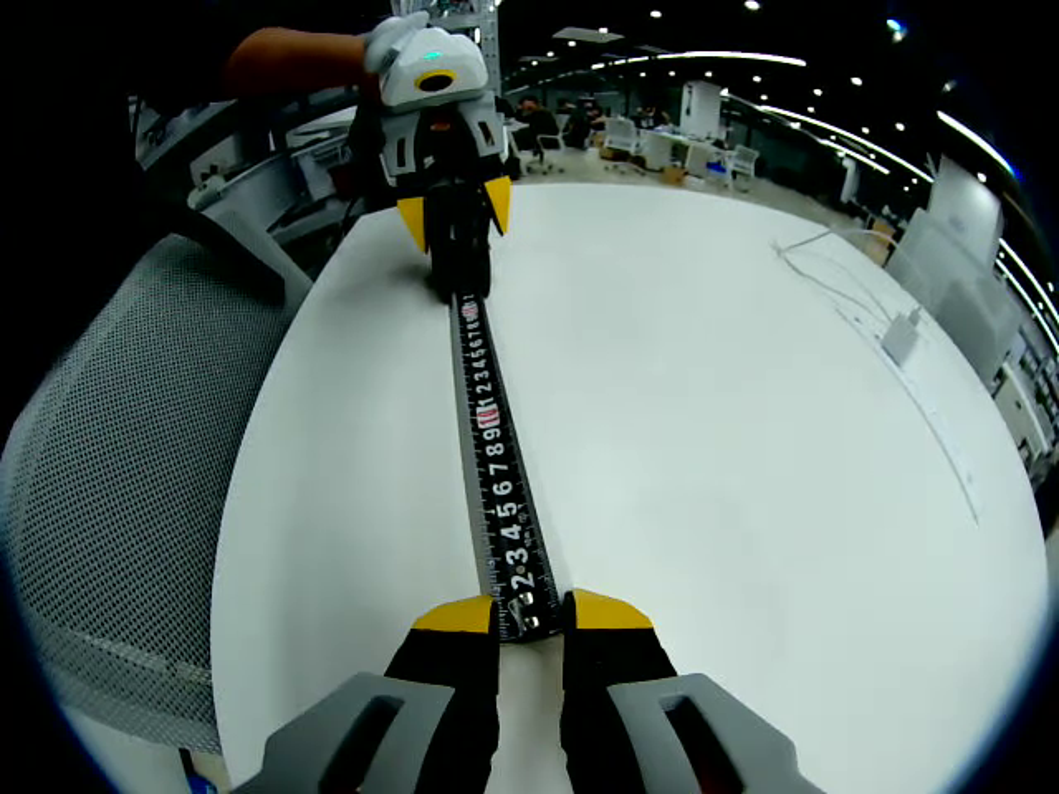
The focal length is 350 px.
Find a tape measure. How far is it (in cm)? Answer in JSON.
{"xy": [508, 545], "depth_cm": 13.1}
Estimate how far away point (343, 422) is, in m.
0.184
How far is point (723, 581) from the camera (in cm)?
12.4
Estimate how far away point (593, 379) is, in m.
0.199
